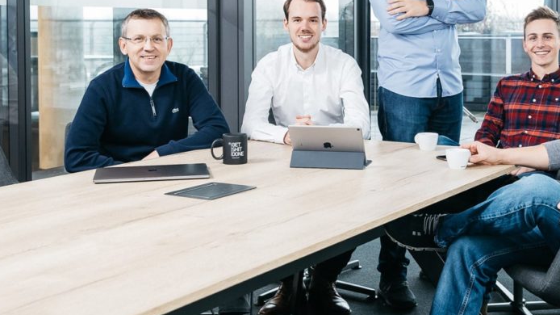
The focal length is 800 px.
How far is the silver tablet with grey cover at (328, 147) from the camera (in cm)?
263.9
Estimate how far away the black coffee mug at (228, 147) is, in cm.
266.2
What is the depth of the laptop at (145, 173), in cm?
244.5
